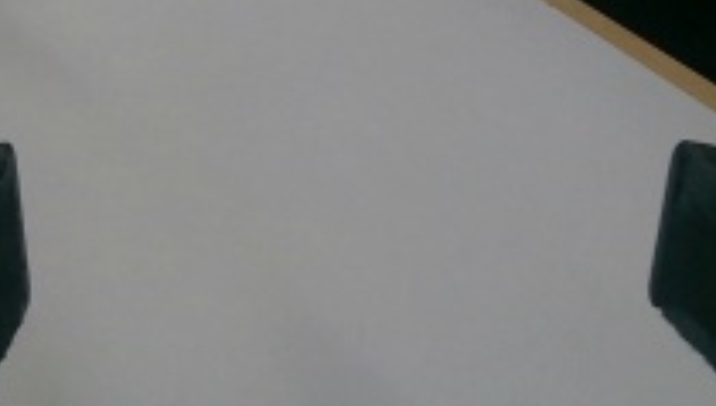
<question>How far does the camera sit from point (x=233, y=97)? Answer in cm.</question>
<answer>29.5 cm or so.</answer>
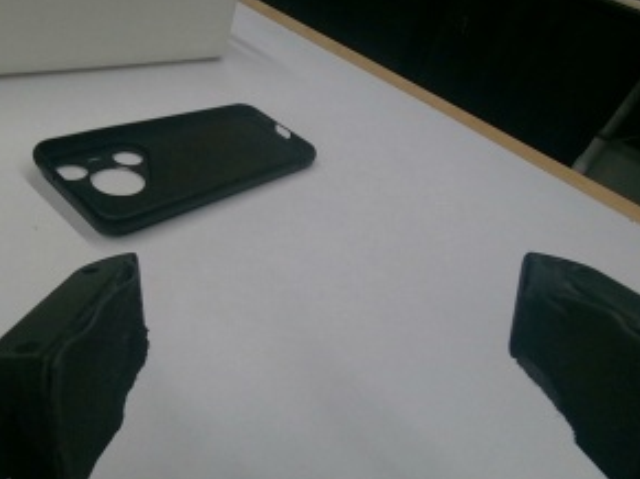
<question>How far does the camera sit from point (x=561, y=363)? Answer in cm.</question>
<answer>8.6 cm or so.</answer>
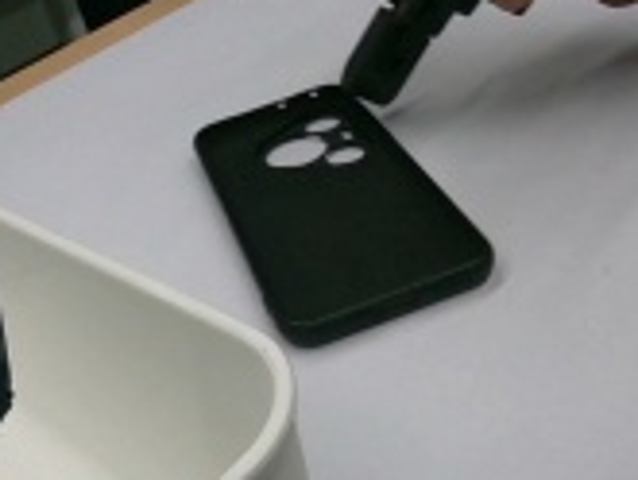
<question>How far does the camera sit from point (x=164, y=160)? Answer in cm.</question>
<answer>41.2 cm or so.</answer>
